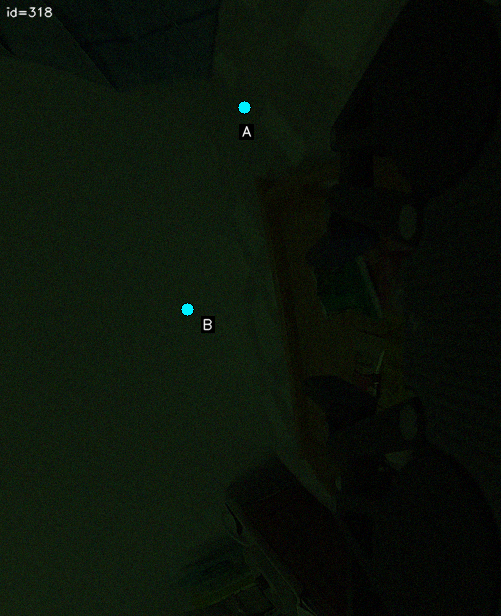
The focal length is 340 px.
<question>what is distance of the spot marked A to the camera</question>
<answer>about 37.9 centimeters</answer>
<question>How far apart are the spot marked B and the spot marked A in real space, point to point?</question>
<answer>about 34.4 centimeters</answer>
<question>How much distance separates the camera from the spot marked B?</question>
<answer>about 58.7 centimeters</answer>
